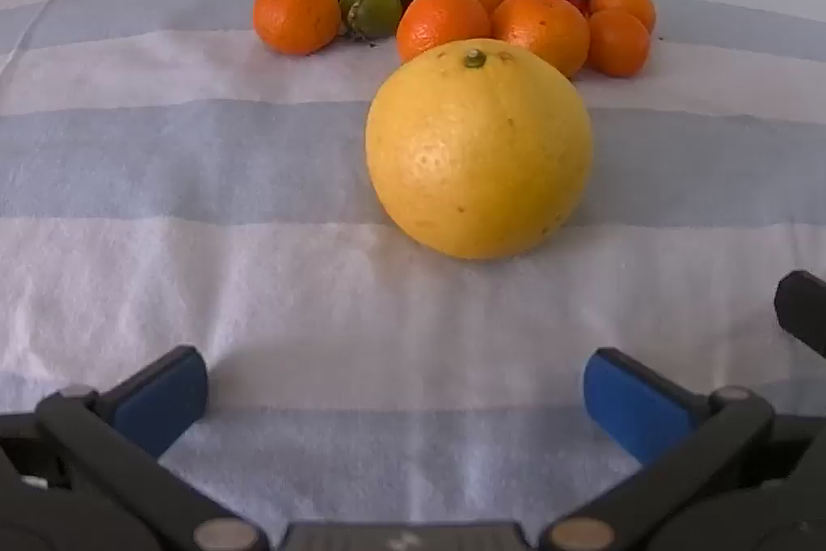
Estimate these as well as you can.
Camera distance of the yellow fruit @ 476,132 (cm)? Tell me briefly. 14.1 cm, roughly.
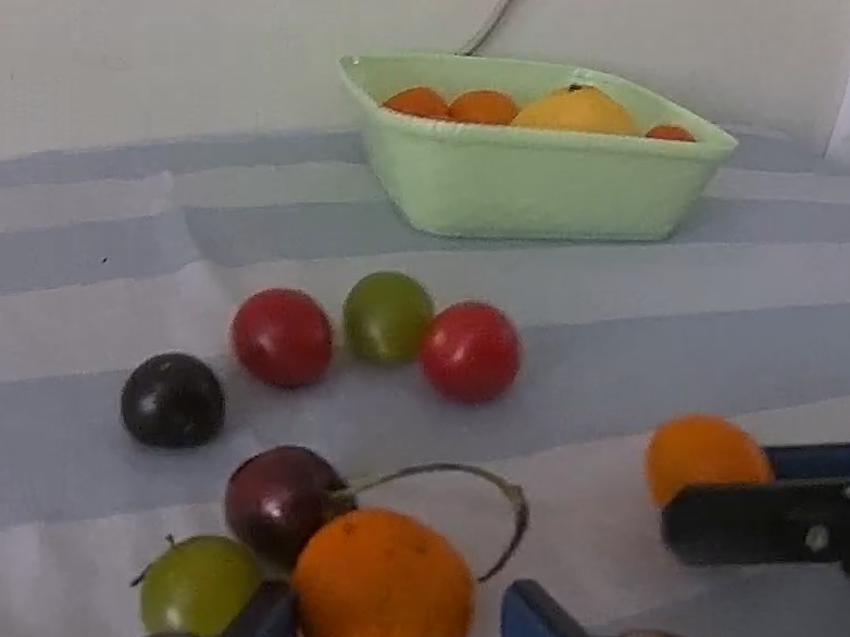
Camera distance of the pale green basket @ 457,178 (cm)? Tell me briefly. 31.5 cm, roughly.
